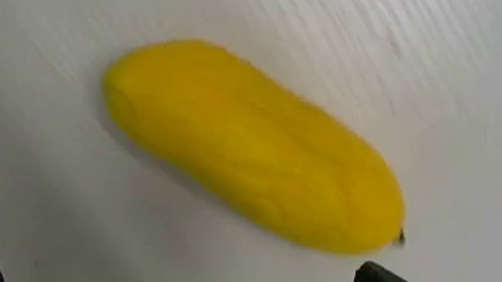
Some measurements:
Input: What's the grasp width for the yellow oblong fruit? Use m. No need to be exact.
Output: ~0.04 meters
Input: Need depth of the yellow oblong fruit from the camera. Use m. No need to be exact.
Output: ~0.20 meters
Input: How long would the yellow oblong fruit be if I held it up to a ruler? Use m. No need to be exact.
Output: ~0.12 meters
